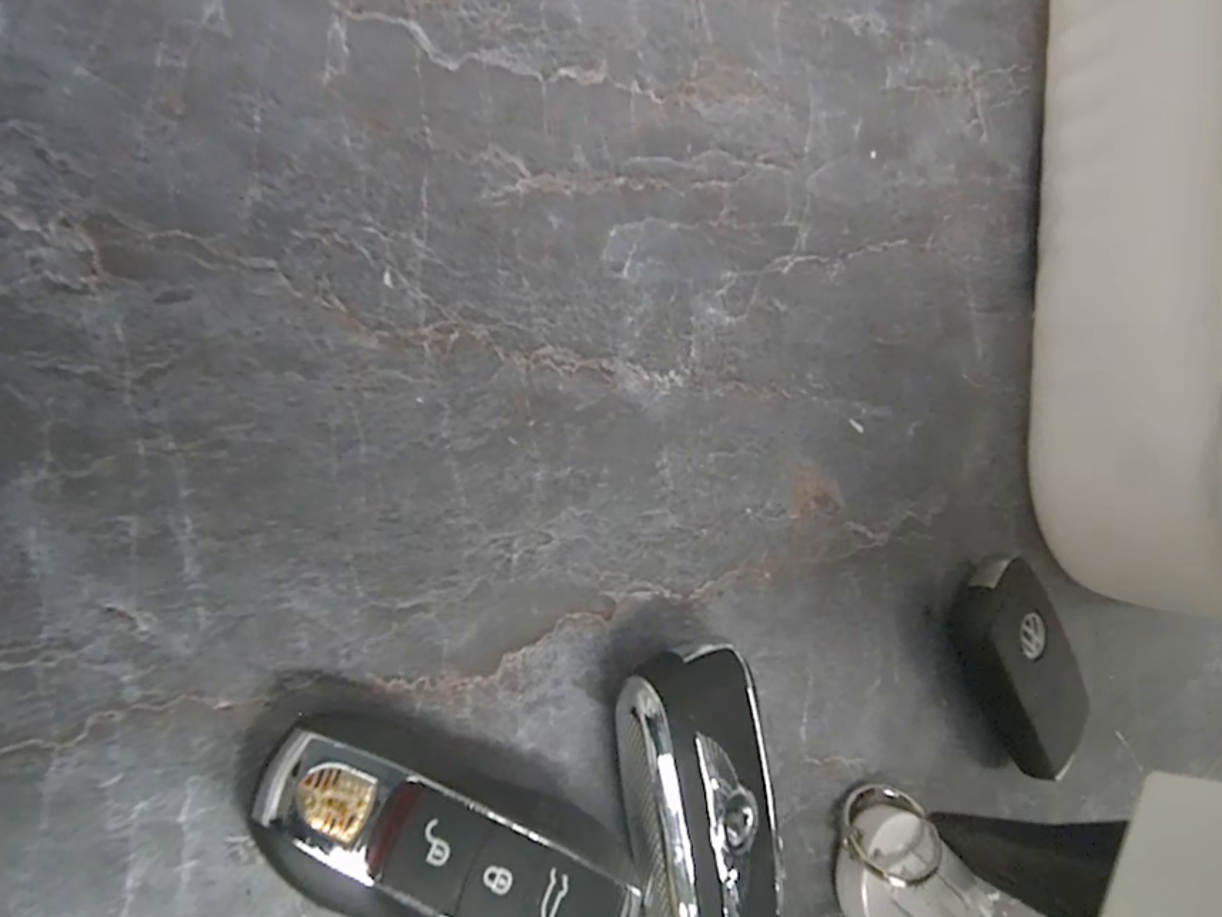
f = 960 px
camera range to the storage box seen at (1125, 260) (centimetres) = 28
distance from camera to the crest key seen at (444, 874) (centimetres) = 16
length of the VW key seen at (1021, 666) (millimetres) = 64
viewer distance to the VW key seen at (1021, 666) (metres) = 0.27
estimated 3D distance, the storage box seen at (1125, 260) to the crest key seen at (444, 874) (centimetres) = 25
